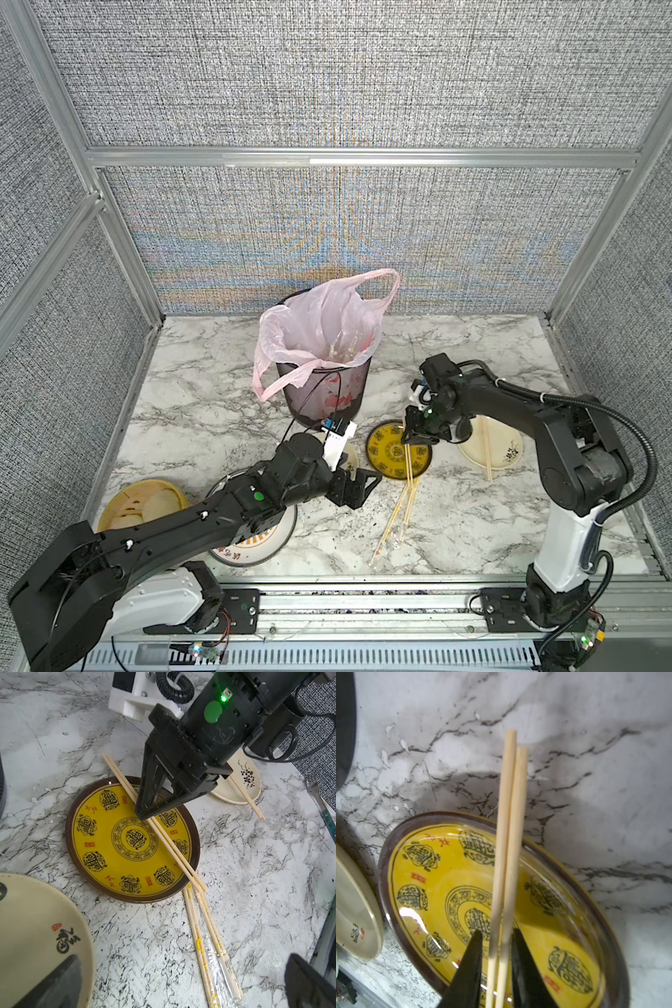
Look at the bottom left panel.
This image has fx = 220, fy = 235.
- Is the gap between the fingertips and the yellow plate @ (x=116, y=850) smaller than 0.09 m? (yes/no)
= No
